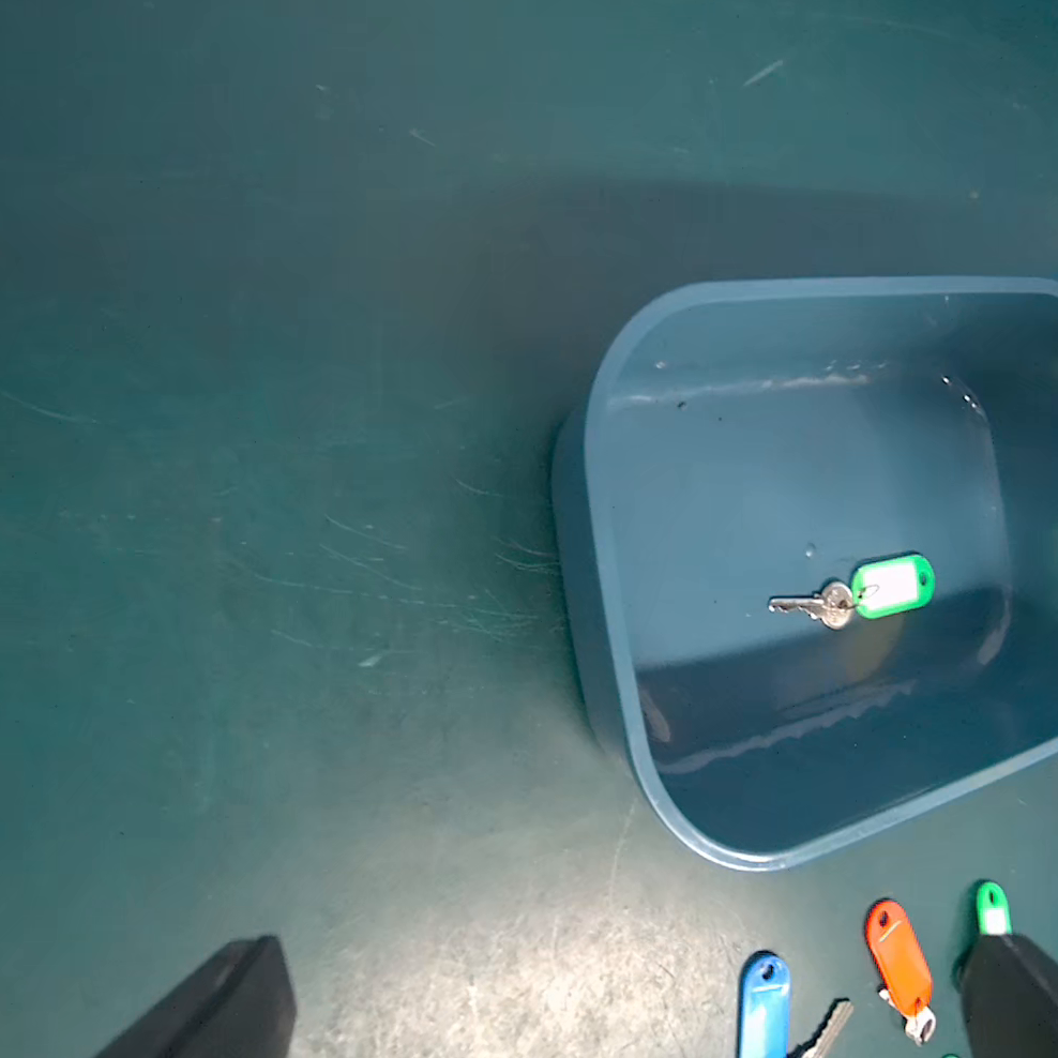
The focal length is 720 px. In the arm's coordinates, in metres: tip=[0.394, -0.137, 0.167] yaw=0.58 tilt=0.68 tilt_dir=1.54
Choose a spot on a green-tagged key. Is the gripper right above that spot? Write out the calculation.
Green-tagged key: at (893, 584)
Where the gripper would land: (430, 721)
Gap right in the picture ≈ 0.194 m
Gap up in the picture ≈ 0.040 m
Picture right, in the arm's axes = (cos(yaw), sin(yaw)) = (cos(0.58), sin(0.58)) = (0.836, 0.548)
Picture up, in the arm's axes = (-sin(yaw), cos(yaw)) = (-0.548, 0.836)
Move = gap right * picture right + gap up * picture up = 0.194 * (0.836, 0.548) + 0.040 * (-0.548, 0.836) = (0.140, 0.140) m
Target = tip + move = (0.394, -0.137) + (0.140, 0.140) = (0.534, 0.003) m
Distance to move = sqrt(0.140^2 + 0.140^2) = 0.198 m
Lined up (within 0.02 m)? 0.198 >= 0.02, so no
